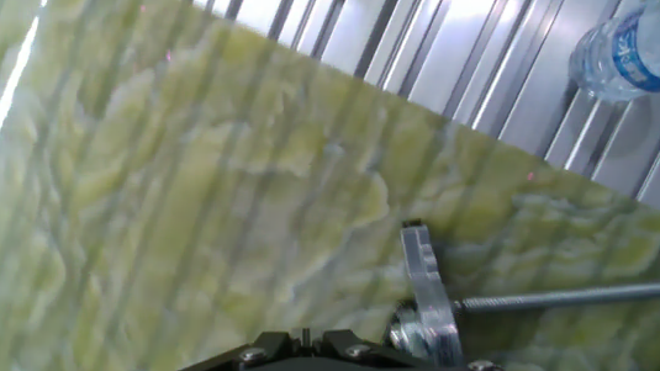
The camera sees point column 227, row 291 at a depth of 492 mm.
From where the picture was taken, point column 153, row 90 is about 481 mm away.
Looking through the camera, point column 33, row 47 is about 488 mm away.
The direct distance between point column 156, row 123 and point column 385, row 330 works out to 267 mm.
